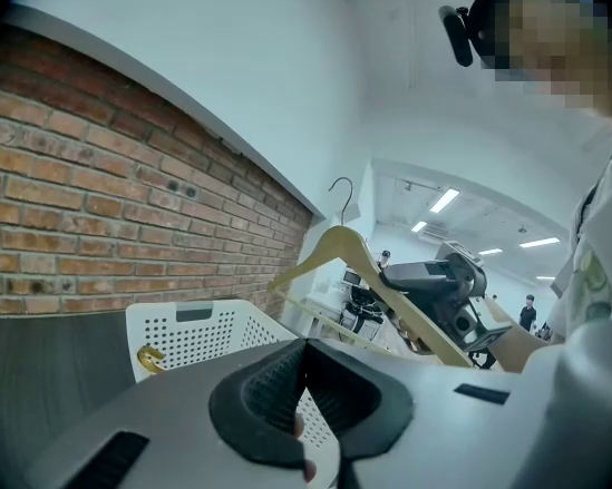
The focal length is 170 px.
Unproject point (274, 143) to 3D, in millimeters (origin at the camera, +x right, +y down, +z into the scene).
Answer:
(-131, -435, 660)

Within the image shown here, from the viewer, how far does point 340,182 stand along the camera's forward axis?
1479mm

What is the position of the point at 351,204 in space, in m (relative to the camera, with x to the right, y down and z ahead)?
(0.396, -0.352, 1.428)

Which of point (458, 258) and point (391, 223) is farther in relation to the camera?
point (391, 223)

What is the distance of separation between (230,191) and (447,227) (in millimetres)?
6160

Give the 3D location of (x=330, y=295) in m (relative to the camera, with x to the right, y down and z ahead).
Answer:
(0.236, 0.491, 1.557)

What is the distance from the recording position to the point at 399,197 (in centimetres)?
399.9

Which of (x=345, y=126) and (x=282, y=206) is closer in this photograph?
(x=282, y=206)

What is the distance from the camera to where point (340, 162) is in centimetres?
140.8

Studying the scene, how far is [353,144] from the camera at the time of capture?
4.998 feet

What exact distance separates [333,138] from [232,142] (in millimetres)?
872

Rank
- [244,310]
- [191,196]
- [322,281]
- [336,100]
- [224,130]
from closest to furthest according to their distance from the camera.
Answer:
[244,310] → [224,130] → [191,196] → [336,100] → [322,281]

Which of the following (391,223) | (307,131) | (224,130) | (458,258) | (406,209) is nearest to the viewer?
(458,258)

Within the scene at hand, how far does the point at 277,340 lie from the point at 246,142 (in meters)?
0.628

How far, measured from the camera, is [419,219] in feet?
15.898

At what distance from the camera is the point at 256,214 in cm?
89.4

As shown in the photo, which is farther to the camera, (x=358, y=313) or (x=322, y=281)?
(x=322, y=281)

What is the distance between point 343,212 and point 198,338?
1428 mm

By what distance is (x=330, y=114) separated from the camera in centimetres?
100.1

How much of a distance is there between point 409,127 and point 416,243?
17.234 ft

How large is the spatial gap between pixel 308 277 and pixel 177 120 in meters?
1.376

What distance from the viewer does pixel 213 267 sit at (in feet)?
2.354

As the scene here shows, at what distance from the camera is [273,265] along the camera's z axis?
1.179 metres
